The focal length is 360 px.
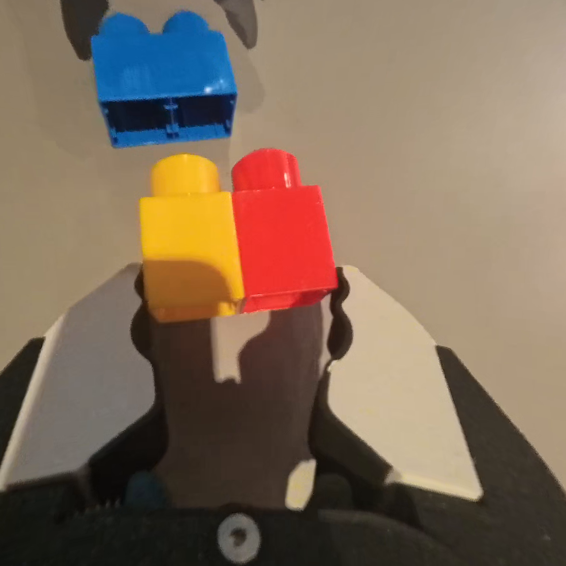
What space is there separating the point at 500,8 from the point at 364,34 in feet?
0.383

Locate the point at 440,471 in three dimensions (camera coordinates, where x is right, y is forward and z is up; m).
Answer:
(0.027, 0.065, -0.033)

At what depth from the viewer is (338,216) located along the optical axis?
0.651 ft

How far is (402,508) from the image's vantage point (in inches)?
2.45

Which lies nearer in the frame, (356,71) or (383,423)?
(383,423)

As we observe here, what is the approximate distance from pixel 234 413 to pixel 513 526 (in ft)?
0.372

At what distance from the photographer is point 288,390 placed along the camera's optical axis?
0.535 feet

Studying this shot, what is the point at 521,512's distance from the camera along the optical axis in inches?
2.38

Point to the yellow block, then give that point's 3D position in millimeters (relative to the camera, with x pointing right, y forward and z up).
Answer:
[190, 248], at (-31, 114, 11)

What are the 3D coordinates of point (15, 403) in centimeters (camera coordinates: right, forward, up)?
(-5.4, 6.5, -2.5)

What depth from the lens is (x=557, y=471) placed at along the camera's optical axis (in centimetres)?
18.3

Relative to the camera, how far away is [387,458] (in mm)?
65

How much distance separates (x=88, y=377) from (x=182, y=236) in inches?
2.21

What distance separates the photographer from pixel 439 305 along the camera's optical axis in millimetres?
197

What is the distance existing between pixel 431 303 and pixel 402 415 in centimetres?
13.3

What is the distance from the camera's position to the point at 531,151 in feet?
0.810
